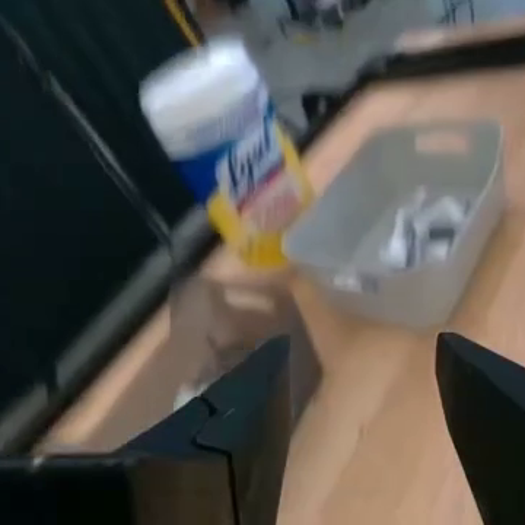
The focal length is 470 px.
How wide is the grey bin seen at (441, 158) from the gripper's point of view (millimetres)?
The grey bin seen at (441, 158) measures 211 millimeters across.

